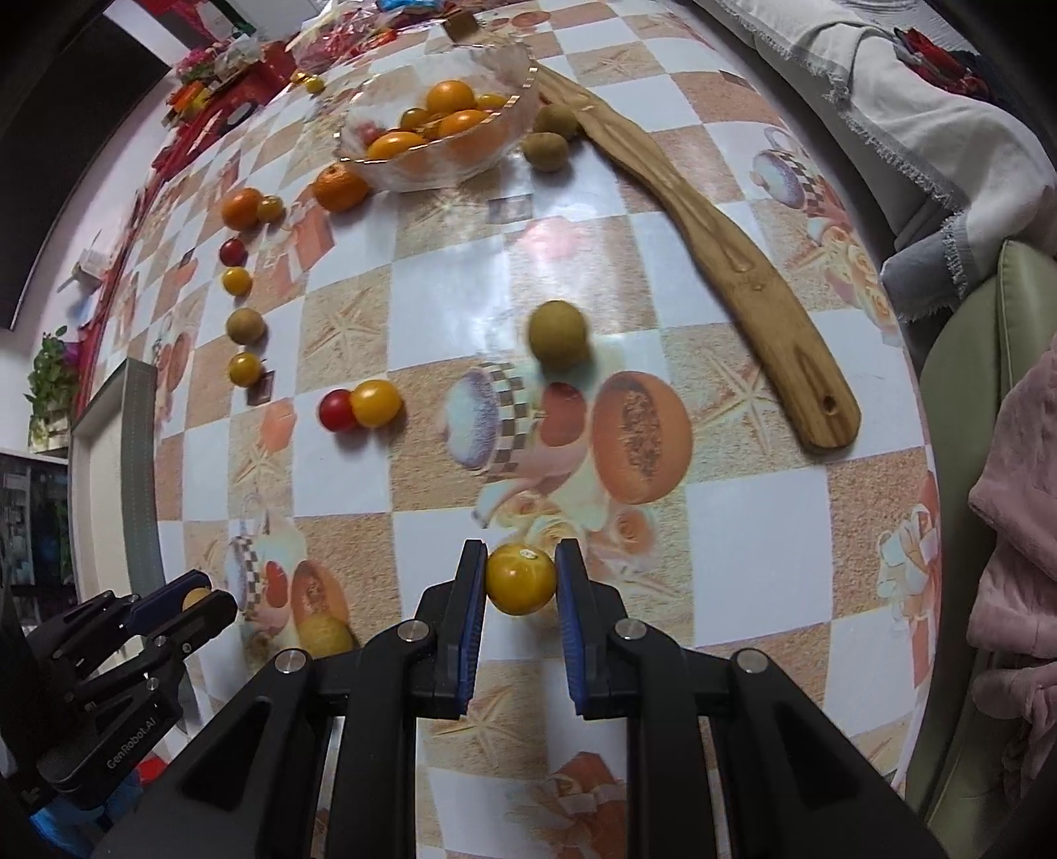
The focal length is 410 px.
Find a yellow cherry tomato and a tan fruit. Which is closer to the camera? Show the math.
Yellow cherry tomato: pixel (520, 579), depth ≈ 10.5 cm
Tan fruit: pixel (559, 334), depth ≈ 14.8 cm
Compare the depths: 10.5 < 14.8
Answer: yellow cherry tomato
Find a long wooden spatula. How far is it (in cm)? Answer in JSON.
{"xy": [714, 265], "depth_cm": 14.5}
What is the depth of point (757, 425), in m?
0.14
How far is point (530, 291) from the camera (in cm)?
17.5
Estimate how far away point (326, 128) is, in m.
0.24
